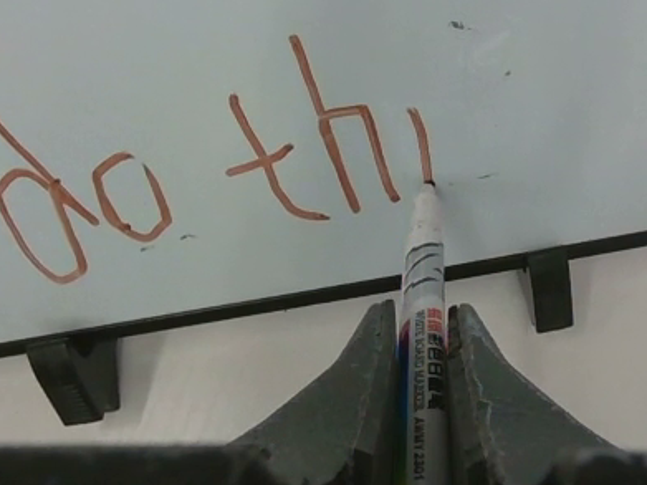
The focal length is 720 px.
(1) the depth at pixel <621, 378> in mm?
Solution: Approx. 240 millimeters
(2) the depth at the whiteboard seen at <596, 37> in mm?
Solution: Approx. 173 millimeters
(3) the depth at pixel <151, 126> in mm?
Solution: Approx. 203 millimeters
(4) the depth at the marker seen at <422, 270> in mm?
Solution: Approx. 165 millimeters
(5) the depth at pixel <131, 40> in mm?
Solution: Approx. 189 millimeters
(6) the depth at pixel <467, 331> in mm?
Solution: Approx. 120 millimeters
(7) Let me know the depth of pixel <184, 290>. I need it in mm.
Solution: Approx. 232 millimeters
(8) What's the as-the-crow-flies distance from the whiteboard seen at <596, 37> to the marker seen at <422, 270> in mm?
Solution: Approx. 75 millimeters
